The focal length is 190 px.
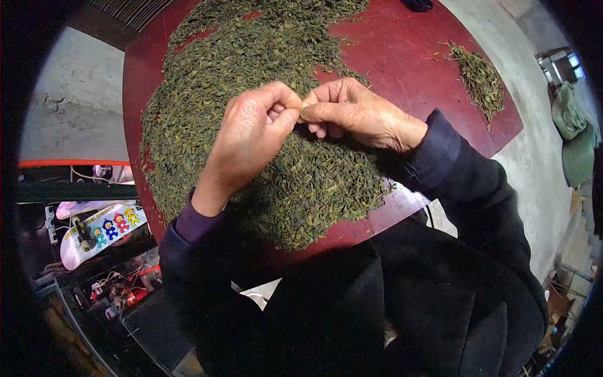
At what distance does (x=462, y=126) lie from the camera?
0.242 m

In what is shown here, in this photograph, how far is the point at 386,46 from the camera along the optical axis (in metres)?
0.245

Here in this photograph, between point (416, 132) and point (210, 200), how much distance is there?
0.690 feet

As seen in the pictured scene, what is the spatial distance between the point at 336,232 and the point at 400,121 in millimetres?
180

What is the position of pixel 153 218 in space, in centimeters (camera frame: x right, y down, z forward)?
(-34.5, 5.9, 31.2)

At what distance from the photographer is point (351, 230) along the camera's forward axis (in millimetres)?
278

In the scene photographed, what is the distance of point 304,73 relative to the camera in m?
0.260

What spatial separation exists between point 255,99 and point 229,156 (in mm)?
54

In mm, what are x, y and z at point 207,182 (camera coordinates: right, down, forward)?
(-91, -7, 150)

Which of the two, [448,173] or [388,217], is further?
[388,217]

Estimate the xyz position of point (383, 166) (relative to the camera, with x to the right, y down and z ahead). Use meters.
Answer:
(0.102, -0.035, 0.264)

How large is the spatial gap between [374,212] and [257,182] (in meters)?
0.171

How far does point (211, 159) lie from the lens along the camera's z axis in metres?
0.148

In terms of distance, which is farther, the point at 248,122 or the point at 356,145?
the point at 356,145

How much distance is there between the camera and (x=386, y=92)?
0.256 metres

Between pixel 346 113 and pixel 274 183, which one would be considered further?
pixel 274 183

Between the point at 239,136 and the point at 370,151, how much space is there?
18.3 centimetres

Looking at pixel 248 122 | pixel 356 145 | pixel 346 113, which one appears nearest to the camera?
pixel 248 122

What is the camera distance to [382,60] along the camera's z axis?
0.249 m

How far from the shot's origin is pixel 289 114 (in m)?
0.190

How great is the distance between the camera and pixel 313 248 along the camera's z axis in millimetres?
284

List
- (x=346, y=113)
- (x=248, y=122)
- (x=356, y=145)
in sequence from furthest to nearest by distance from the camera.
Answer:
(x=356, y=145) > (x=346, y=113) > (x=248, y=122)

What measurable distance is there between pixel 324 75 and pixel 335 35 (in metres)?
0.092
